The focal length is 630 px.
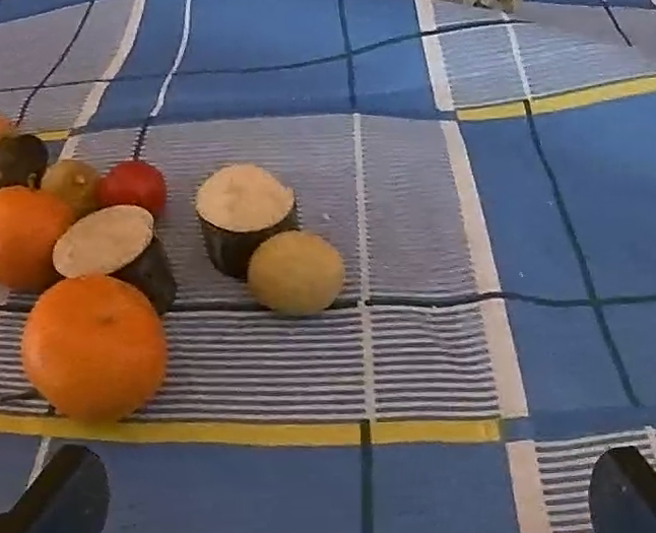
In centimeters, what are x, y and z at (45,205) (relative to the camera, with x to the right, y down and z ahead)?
(-9.4, -2.0, 19.2)

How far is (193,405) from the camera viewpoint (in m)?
0.17

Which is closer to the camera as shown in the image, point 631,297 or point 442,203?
point 631,297

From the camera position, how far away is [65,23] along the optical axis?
36.1 centimetres

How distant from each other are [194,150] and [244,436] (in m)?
0.14

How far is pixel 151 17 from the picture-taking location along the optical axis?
0.35 m

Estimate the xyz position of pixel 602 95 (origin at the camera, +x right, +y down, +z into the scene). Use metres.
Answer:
(0.119, -0.074, 0.246)

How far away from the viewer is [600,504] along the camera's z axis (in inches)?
3.84

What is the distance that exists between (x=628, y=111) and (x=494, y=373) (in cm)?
14.3

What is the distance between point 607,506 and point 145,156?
22.4 cm

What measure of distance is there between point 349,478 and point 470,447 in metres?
0.03

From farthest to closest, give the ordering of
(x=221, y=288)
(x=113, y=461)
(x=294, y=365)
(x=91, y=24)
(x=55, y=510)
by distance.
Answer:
(x=91, y=24) → (x=221, y=288) → (x=294, y=365) → (x=113, y=461) → (x=55, y=510)

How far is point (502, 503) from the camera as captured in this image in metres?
0.14

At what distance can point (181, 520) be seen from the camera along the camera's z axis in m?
0.15

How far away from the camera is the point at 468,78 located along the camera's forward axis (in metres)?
0.27

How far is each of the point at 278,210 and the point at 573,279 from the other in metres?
0.10

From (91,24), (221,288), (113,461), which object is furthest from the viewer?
(91,24)

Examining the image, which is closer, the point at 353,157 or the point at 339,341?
the point at 339,341

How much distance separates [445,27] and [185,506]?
0.23 metres

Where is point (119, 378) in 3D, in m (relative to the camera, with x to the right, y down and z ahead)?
(-0.053, 0.028, 0.152)

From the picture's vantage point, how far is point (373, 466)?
156 millimetres

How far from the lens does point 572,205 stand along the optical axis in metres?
0.22

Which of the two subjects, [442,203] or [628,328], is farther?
[442,203]
